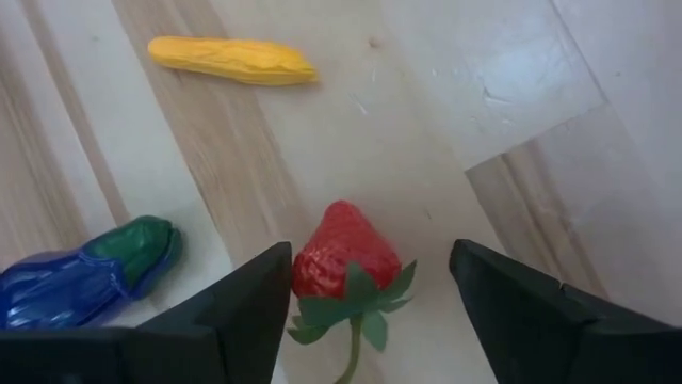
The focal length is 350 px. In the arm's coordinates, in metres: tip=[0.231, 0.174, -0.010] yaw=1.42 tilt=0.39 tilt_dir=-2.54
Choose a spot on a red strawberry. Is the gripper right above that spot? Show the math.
Red strawberry: pixel (343, 268)
Where the gripper would land: (376, 253)
Error right in the picture: about -0.003 m
Error up in the picture: about 0.002 m
Picture right, in the arm's axes = (cos(yaw), sin(yaw)) = (cos(1.42), sin(1.42)) = (0.150, 0.989)
Picture up, in the arm's axes = (-sin(yaw), cos(yaw)) = (-0.989, 0.150)
Move = error right * picture right + error up * picture up = -0.003 * (0.150, 0.989) + 0.002 * (-0.989, 0.150) = (-0.002, -0.003) m
Target = tip + move = (0.231, 0.174) + (-0.002, -0.003) = (0.229, 0.171) m
Length of the move = sqrt((-0.002)^2 + (-0.003)^2) = 0.004 m
Lined up (within 0.02 m)? 0.004 < 0.02, so yes
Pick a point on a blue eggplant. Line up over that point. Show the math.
Blue eggplant: pixel (86, 280)
Where the gripper would land: (376, 253)
Error right in the picture: about -0.099 m
Error up in the picture: about -0.013 m
Picture right, in the arm's axes = (cos(yaw), sin(yaw)) = (cos(1.42), sin(1.42)) = (0.150, 0.989)
Picture up, in the arm's axes = (-sin(yaw), cos(yaw)) = (-0.989, 0.150)
Move = error right * picture right + error up * picture up = -0.099 * (0.150, 0.989) + (-0.013) * (-0.989, 0.150) = (-0.002, -0.100) m
Target = tip + move = (0.231, 0.174) + (-0.002, -0.100) = (0.229, 0.074) m
Length of the move = sqrt((-0.002)^2 + (-0.100)^2) = 0.100 m
Lined up to begin with (within 0.02 m)? 0.100 >= 0.02, so no
